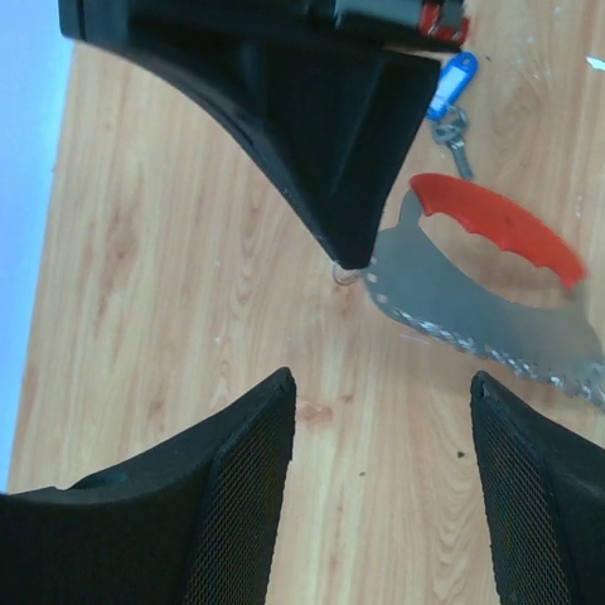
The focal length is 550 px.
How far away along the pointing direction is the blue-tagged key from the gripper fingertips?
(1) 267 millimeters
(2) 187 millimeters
1
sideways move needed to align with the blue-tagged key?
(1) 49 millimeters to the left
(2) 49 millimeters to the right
2
